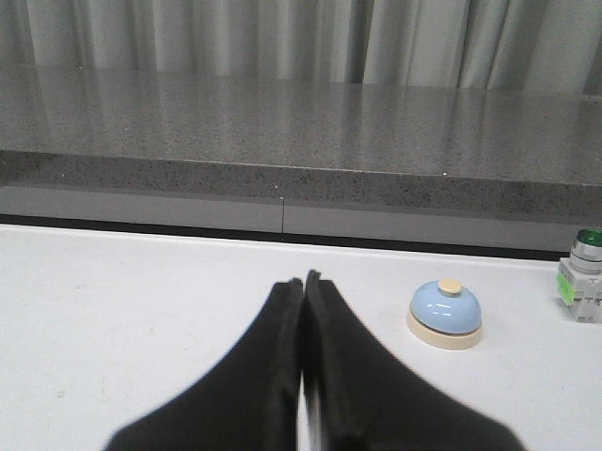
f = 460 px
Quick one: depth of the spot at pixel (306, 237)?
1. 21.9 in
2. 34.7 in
1
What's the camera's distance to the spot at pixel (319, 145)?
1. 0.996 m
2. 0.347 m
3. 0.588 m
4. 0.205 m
3
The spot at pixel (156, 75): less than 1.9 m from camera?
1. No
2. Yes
2
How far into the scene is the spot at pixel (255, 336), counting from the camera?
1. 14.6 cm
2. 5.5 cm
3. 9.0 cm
3
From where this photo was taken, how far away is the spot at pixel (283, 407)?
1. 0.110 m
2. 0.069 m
2
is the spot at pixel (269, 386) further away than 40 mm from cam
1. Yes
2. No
1
